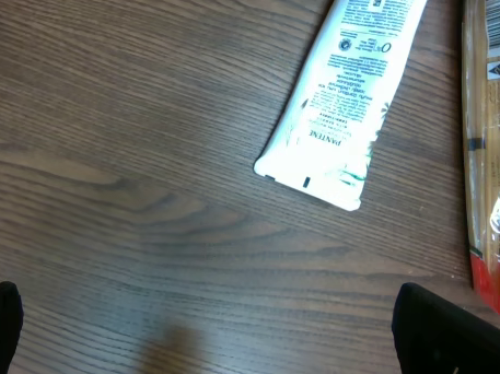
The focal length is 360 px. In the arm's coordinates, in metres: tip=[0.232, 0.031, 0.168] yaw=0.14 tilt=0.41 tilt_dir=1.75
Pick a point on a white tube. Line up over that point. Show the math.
White tube: pixel (315, 159)
Where the gripper would land: (205, 211)
Gap right in the image ≈ 0.075 m
Gap up in the image ≈ 0.040 m
Image right, in the arm's axes = (cos(yaw), sin(yaw)) = (cos(0.14), sin(0.14)) = (0.990, 0.140)
Image up, in the arm's axes = (-sin(yaw), cos(yaw)) = (-0.140, 0.990)
Move = gap right × image right + gap up × image up = 0.075 × (0.990, 0.140) + 0.040 × (-0.140, 0.990) = (0.069, 0.050) m
New position = tip + move = (0.232, 0.031) + (0.069, 0.050) = (0.301, 0.081) m
Length of the move = √(0.069² + 0.050²) = 0.085 m
Already lined up (within 0.02 m)? 0.085 ≥ 0.02, so no
